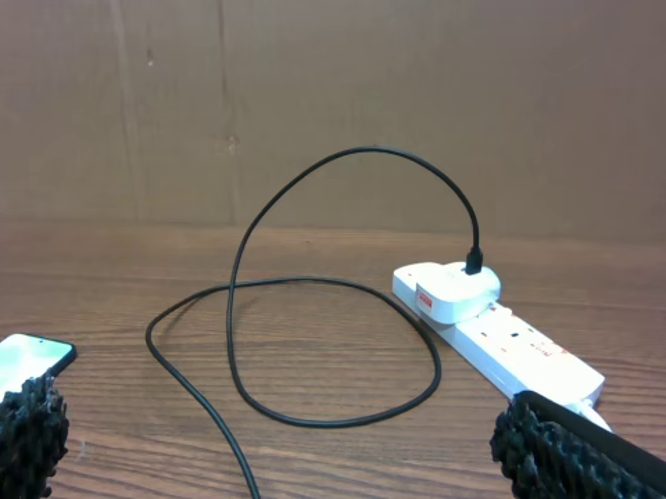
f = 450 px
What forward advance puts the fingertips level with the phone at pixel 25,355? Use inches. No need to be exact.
9 in
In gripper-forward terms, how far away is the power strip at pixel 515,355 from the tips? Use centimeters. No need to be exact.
21 cm
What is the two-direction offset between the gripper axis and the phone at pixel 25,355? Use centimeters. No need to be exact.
23 cm to the left / 17 cm down
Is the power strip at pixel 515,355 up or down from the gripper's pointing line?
down
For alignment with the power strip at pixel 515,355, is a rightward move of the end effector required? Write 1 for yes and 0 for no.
1
